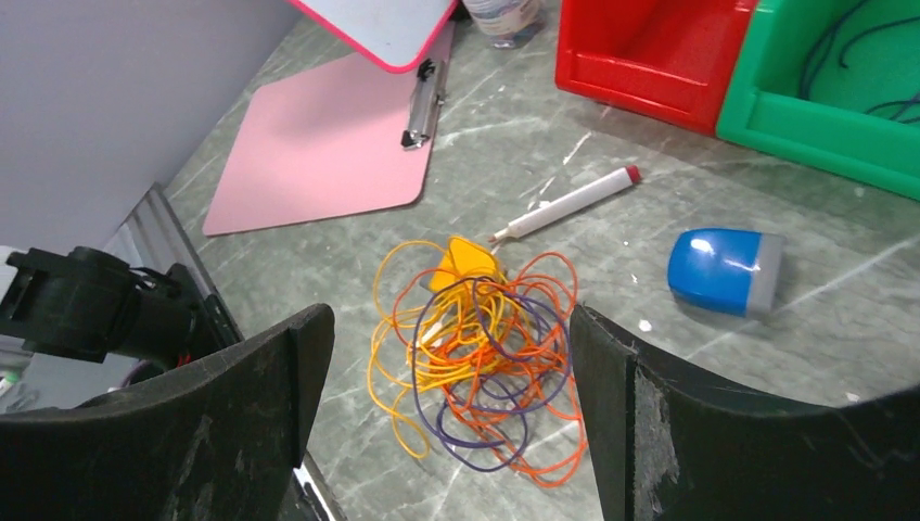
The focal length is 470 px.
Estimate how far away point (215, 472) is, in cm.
8.0
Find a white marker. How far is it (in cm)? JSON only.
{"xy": [564, 203], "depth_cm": 32.1}
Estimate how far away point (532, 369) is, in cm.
28.7
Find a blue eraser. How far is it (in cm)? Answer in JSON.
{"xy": [725, 269], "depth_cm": 24.5}
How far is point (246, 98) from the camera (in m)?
0.64
